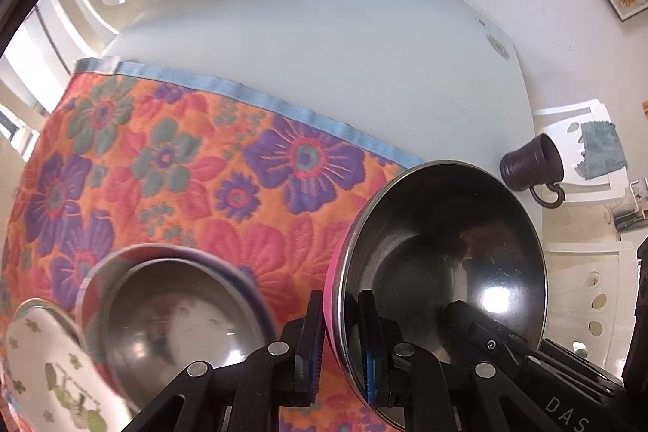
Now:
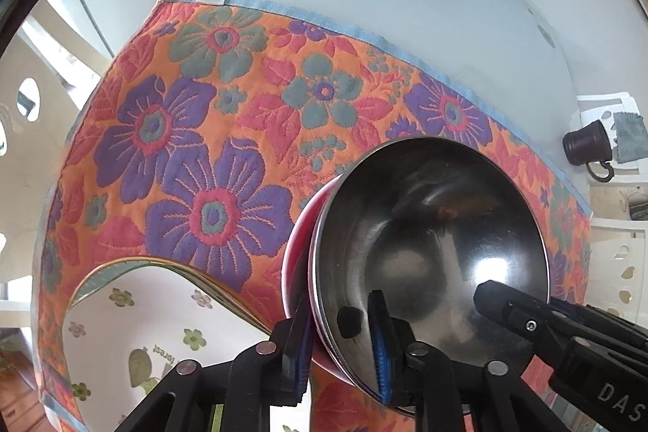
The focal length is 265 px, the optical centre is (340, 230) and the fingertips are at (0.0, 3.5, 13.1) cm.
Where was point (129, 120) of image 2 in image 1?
[43, 190]
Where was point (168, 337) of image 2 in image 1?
[62, 357]
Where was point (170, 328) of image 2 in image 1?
[62, 351]
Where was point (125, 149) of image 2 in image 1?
[41, 214]
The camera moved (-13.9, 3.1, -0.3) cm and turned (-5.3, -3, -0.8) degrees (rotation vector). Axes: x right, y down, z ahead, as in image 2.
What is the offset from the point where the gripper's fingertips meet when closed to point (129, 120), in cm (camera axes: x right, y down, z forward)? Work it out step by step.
Match in image 1: (43, 190)
Lens distortion: too large to triangulate
Estimated depth ≈ 15.3 cm
Right of the camera ≈ -17.7 cm
Down from the camera ≈ -9.2 cm
From the fingertips = (right, down, depth) - fingertips = (-17.7, -9.2, 15.3) - (0.0, 3.5, 13.1) = (-17.7, -12.7, 2.2) cm
Would closing now pinch that exact spot? no
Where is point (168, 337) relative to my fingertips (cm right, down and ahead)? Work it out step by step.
Match in image 1: (62, 357)
Lens distortion: too large to triangulate
Estimated depth ≈ 14.0 cm
Right of the camera ≈ -11.7 cm
Down from the camera ≈ 7.2 cm
From the fingertips = (right, down, depth) - fingertips = (-11.7, 7.2, 14.0) - (0.0, 3.5, 13.1) = (-11.7, 3.7, 0.9) cm
Would closing now pinch that exact spot? no
